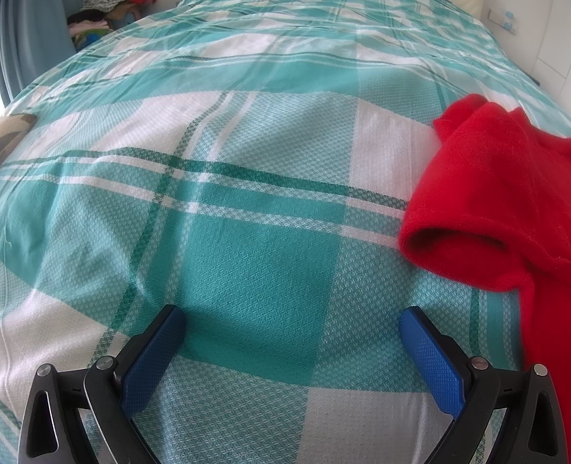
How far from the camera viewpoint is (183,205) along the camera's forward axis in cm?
11.4

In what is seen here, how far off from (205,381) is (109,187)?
109mm

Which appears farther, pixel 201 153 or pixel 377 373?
pixel 201 153

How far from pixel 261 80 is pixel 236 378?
199 mm

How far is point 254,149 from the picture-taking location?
128 millimetres

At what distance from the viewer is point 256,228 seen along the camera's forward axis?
0.355 feet

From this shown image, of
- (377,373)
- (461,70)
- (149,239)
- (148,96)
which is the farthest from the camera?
(461,70)

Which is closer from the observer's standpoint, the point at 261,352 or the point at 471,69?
the point at 261,352

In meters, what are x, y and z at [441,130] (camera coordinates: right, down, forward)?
(0.108, -0.072, 0.143)

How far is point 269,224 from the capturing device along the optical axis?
11.0 centimetres

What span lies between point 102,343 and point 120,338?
1.1cm

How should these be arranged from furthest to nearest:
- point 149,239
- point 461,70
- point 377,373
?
point 461,70 → point 149,239 → point 377,373

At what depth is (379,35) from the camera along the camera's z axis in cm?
31.3

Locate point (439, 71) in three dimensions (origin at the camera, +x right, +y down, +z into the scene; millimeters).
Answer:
(165, -175, 197)

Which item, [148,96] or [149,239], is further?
[148,96]

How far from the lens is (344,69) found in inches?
7.26

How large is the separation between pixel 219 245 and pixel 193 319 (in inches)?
1.29

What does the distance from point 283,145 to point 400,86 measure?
12.3 centimetres

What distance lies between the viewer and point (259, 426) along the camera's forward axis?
75 millimetres

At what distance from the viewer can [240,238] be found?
10.5 cm

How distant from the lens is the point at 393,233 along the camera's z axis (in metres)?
0.110

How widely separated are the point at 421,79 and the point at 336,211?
6.80 inches

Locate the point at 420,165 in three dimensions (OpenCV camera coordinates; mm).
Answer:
(81, -40, 135)
